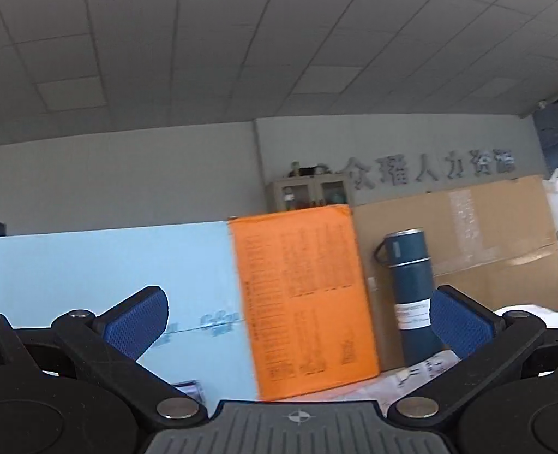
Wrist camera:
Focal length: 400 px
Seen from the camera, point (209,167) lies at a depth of 3.86 metres.
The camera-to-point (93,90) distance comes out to 2.86 metres.
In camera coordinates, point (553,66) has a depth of 3.37 metres.
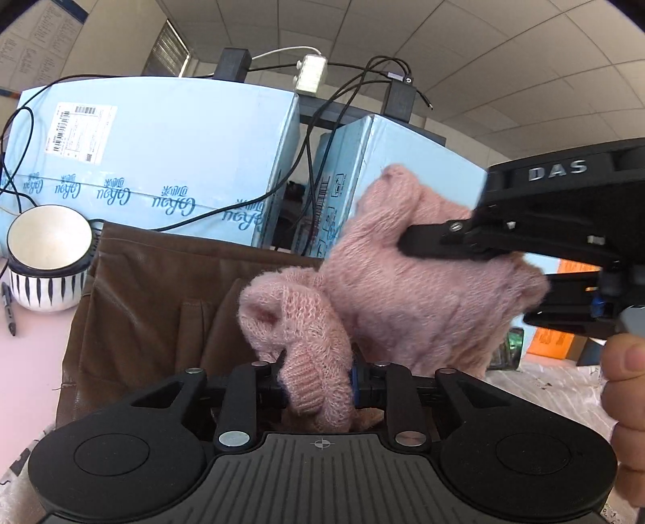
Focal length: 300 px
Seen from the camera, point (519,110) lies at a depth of 2.20 metres.
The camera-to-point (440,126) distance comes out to 3.39 metres.
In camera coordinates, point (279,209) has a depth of 0.34 metres.
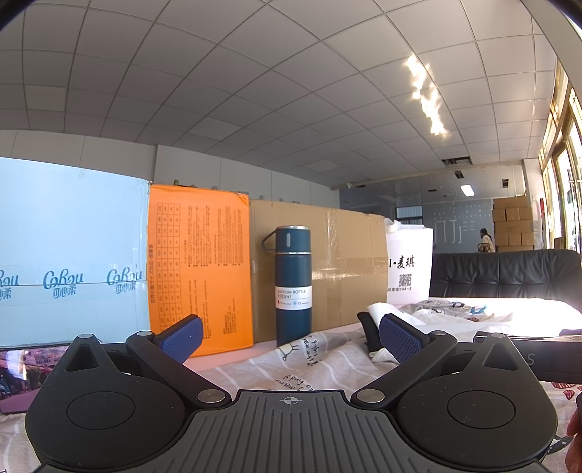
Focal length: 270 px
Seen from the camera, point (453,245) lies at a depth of 4.90 metres.
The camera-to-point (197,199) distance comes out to 0.41 metres.
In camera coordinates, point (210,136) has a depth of 3.22 metres.
